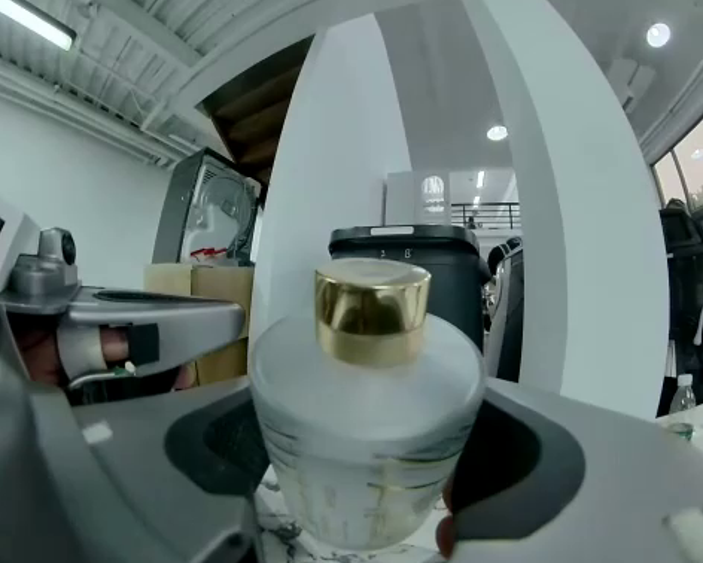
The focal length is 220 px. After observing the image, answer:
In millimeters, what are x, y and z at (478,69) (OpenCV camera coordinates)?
(2192, -3744, 2670)

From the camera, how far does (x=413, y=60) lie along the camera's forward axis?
2874mm

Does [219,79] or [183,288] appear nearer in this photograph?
[183,288]

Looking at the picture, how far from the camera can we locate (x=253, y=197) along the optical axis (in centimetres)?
167.7

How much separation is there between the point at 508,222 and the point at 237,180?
501.3 centimetres

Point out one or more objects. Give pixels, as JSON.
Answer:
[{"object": "frosted clear bottle", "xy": [365, 431]}]

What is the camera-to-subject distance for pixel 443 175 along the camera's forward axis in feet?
5.304

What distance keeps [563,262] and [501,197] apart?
5622mm

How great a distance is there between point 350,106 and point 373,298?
1.602 metres

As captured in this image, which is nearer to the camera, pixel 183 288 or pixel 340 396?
pixel 340 396

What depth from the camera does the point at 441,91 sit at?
3312 millimetres

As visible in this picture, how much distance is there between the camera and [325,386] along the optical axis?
69 millimetres

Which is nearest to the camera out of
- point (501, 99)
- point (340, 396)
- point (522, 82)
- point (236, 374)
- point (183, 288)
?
point (340, 396)

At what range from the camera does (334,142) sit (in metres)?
1.086

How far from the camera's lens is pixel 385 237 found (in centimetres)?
66.0

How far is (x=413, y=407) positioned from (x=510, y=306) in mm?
977

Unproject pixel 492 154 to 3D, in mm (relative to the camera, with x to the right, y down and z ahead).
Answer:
(3263, -2968, 4252)

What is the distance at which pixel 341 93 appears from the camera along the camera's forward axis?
1.107 metres
